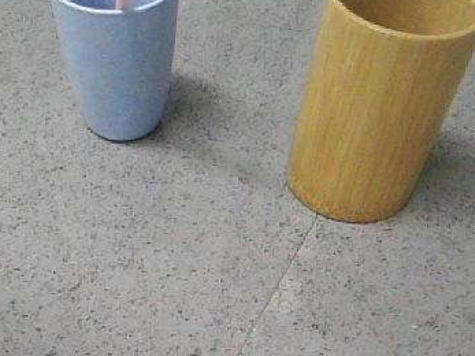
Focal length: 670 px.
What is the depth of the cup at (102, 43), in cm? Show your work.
Actual size ≈ 7.0 cm
Edge pixels: (60, 43), (174, 43)
Size in pixels = 174 − 60 = 114 px
Depth = focal length × actual size ÷ size in pixels = 670 × 7.0 ÷ 114 = 41.1 cm
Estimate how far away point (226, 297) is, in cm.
38.2
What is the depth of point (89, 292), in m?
0.384
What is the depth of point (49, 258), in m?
0.400
